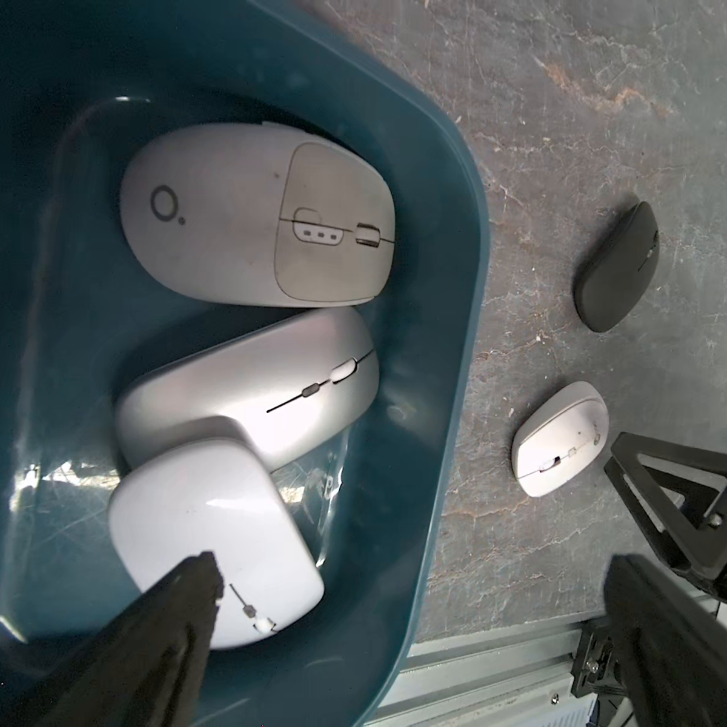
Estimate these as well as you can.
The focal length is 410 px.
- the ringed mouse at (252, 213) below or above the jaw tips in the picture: above
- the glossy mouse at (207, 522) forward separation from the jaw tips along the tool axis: 5.0 cm
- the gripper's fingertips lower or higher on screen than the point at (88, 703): higher
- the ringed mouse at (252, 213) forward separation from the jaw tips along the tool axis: 8.5 cm
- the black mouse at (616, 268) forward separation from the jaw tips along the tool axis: 23.8 cm
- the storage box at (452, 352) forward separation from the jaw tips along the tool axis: 9.6 cm
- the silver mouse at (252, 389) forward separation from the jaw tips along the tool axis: 7.6 cm
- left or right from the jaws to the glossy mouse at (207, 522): left
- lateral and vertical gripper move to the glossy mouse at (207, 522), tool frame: 7.6 cm to the left / 3.7 cm down
